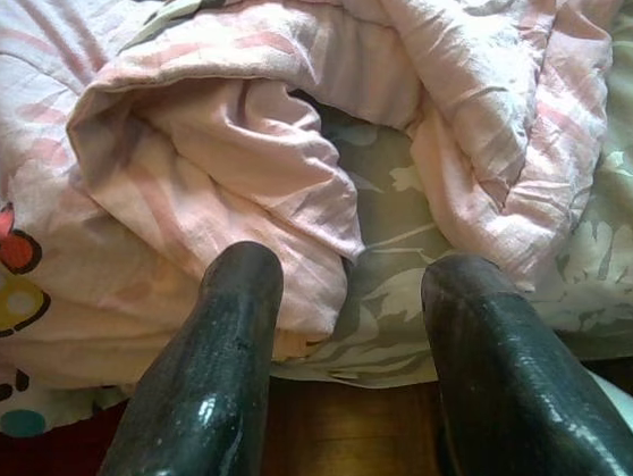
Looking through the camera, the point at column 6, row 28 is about 0.284 meters away.
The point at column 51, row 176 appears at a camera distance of 0.231 meters.
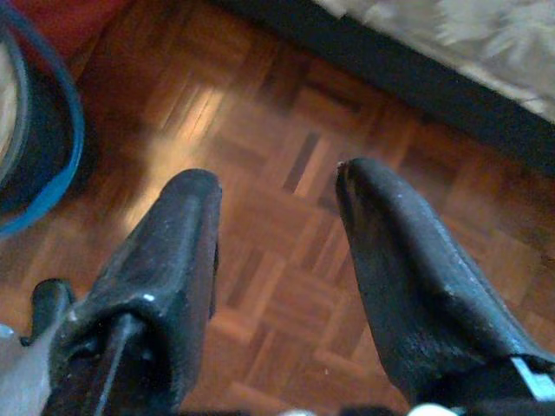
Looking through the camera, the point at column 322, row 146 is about 0.680 meters away.
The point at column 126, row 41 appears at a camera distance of 0.646 meters.
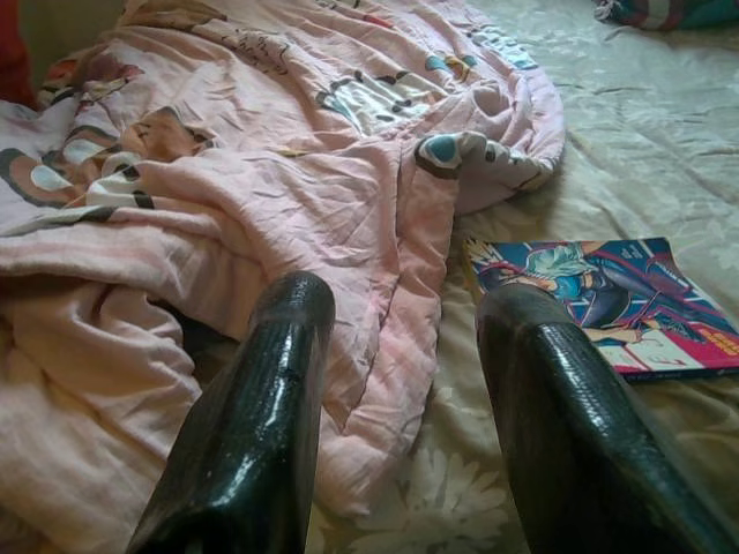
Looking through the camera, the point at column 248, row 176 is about 0.348 meters away.
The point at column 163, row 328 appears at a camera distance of 0.267 meters.
